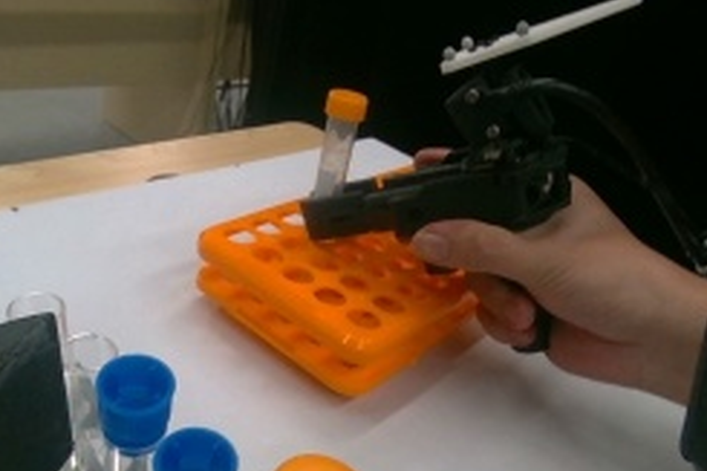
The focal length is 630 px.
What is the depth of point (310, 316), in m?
0.310
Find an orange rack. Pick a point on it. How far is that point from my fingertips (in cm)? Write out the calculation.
Where the fingertips would meet: at (363, 334), depth ≈ 11.2 cm
Orange rack: at (341, 301), depth ≈ 32.7 cm
Ahead = object depth - fingertip depth = 32.7 - 11.2 = 21.5 cm
Right of the fingertips ≈ 0.8 cm
Down from the fingertips ≈ -1.3 cm
Straight-line distance = sqrt(ahead^2 + right^2 + down^2) = sqrt(21.5^2 + 0.8^2 + (-1.3)^2) = 21.6 cm
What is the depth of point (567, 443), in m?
0.344
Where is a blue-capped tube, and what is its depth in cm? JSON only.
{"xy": [194, 455], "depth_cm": 12.6}
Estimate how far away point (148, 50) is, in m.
1.715
